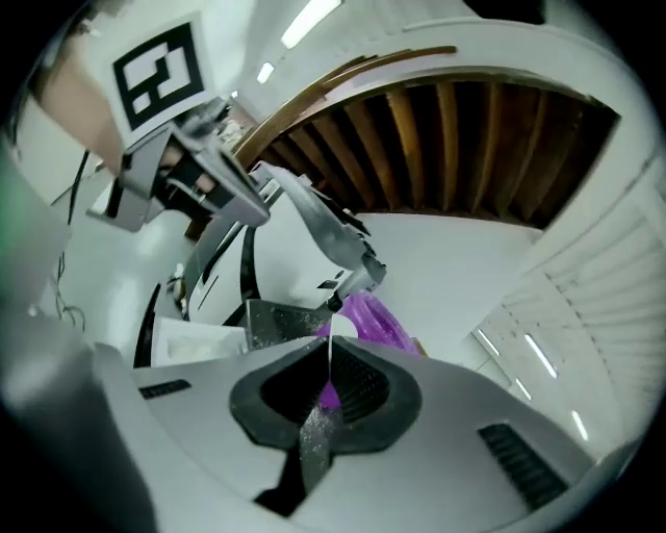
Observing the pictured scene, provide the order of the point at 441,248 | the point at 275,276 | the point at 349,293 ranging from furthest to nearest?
1. the point at 441,248
2. the point at 349,293
3. the point at 275,276

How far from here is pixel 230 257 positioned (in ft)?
1.78

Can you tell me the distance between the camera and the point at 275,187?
1.740ft

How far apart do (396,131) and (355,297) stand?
1.12m

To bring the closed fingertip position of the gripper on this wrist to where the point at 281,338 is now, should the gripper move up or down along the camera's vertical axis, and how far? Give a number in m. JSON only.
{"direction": "down", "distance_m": 0.091}

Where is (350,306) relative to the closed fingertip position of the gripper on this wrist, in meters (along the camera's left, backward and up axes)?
(-0.033, -0.118, -0.017)

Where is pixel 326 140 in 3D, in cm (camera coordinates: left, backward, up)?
(4.7, -105.8, 93.5)

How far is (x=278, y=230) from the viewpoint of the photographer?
1.629ft

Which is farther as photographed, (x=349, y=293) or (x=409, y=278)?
(x=409, y=278)

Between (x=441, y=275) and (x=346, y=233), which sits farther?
(x=441, y=275)

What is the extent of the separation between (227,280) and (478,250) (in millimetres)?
1839

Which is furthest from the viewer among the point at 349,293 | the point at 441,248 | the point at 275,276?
the point at 441,248

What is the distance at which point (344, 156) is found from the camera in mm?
1221

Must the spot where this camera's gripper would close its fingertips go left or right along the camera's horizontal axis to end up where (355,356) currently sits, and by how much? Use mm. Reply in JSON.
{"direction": "right", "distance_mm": 20}

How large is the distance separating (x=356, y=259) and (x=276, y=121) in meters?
1.26

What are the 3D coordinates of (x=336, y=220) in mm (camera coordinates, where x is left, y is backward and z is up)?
(-15, -546, 139)

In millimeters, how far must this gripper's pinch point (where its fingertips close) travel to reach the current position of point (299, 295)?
476

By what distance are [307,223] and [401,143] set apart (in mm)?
951

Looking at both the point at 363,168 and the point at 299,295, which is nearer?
the point at 299,295

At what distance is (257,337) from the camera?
8.75 inches

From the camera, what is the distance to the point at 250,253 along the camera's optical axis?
518 millimetres

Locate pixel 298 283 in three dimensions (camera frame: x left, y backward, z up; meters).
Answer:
(0.116, -0.523, -0.083)

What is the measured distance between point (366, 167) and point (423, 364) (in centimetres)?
153.4

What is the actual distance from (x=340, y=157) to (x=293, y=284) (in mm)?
1203

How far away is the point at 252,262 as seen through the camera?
0.51 m

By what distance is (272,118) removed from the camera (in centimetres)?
93.7

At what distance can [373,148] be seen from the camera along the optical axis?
1.03 metres
